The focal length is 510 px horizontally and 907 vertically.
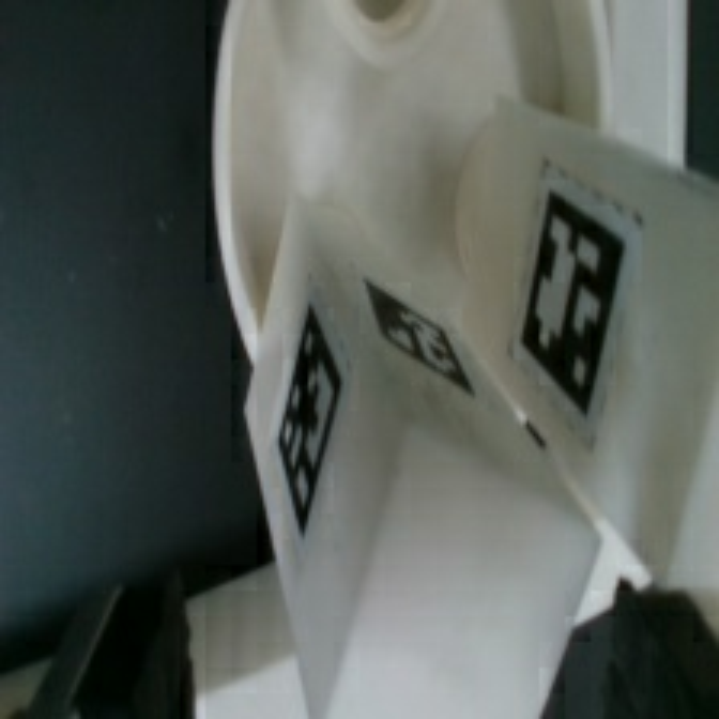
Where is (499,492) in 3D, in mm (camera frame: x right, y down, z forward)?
(21, 12, 78)

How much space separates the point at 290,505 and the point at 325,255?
1.20 inches

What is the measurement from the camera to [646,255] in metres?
0.091

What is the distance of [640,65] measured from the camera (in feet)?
0.429

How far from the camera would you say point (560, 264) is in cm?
11.0

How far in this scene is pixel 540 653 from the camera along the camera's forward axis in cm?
8.5

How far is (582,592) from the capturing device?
0.084m

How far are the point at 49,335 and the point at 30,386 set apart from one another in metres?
0.011

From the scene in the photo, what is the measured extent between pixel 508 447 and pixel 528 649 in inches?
0.75

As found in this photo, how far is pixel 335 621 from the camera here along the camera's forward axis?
8.3cm

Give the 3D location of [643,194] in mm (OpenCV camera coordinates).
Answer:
(51, -16, 93)

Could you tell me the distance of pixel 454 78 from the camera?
14.7 centimetres

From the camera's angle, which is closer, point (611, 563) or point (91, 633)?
point (91, 633)

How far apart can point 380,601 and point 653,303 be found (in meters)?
0.056

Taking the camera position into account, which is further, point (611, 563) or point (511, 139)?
point (611, 563)

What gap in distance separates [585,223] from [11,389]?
0.524 feet

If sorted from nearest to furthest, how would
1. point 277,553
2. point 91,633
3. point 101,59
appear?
point 91,633, point 277,553, point 101,59

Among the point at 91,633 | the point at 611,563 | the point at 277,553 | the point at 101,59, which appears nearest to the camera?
the point at 91,633

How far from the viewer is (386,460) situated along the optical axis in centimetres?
7.7

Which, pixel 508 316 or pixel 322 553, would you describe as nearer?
pixel 322 553

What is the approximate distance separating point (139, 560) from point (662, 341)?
0.511ft

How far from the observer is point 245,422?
0.165 metres

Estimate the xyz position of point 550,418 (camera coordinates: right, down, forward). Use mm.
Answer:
(40, 8, 110)
